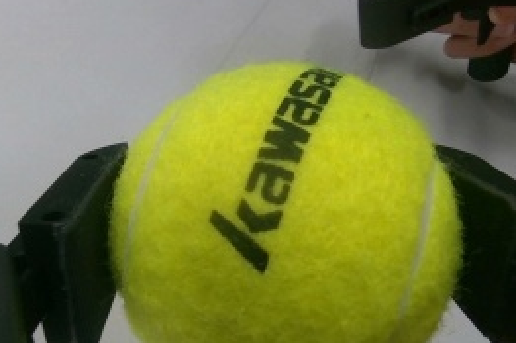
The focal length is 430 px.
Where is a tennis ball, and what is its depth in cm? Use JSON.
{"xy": [287, 244], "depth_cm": 6.7}
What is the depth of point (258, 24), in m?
0.317
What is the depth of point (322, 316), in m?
0.068
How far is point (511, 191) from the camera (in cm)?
8.3
